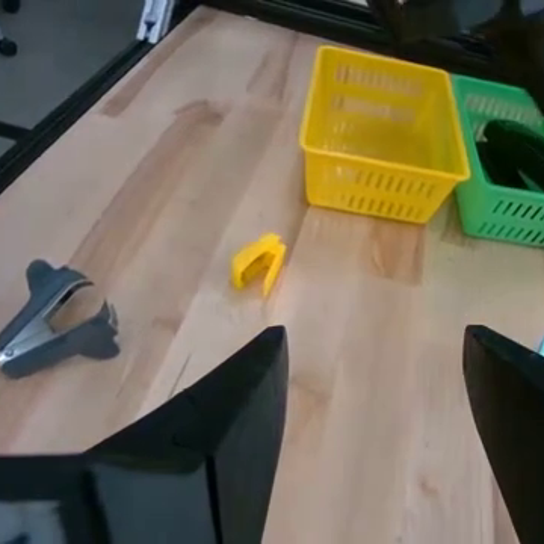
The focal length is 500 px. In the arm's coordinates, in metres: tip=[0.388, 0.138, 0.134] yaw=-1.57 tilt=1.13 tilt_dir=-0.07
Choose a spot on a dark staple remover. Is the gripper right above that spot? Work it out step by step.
Dark staple remover: at (53, 318)
Going straight down, the gripper lands at: (319, 539)
Offset right in the picture ≈ -0.143 m
Offset up in the picture ≈ 0.095 m
Picture right, in the arm's axes = (cos(yaw), sin(yaw)) = (cos(-1.57), sin(-1.57)) = (0.001, -1.000)
Picture up, in the arm's axes = (-sin(yaw), cos(yaw)) = (1.000, 0.001)
Move = offset right × picture right + offset up × picture up = -0.143 × (0.001, -1.000) + 0.095 × (1.000, 0.001) = (0.095, 0.143) m
Target = tip + move = (0.388, 0.138) + (0.095, 0.143) = (0.483, 0.281) m
Length of the move = √(0.095² + 0.143²) = 0.172 m
Lined up (within 0.02 m)? 0.172 ≥ 0.02, so no
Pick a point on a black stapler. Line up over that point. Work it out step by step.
Black stapler: at (540, 159)
Going straight down, the gripper lands at: (319, 539)
Offset right in the picture ≈ 0.156 m
Offset up in the picture ≈ 0.258 m
Picture right, in the arm's axes = (cos(yaw), sin(yaw)) = (cos(-1.57), sin(-1.57)) = (0.001, -1.000)
Picture up, in the arm's axes = (-sin(yaw), cos(yaw)) = (1.000, 0.001)
Move = offset right × picture right + offset up × picture up = 0.156 × (0.001, -1.000) + 0.258 × (1.000, 0.001) = (0.258, -0.156) m
Target = tip + move = (0.388, 0.138) + (0.258, -0.156) = (0.646, -0.018) m
Length of the move = √(0.258² + (-0.156)²) = 0.301 m
Lined up to begin with (within 0.02 m)? 0.301 ≥ 0.02, so no
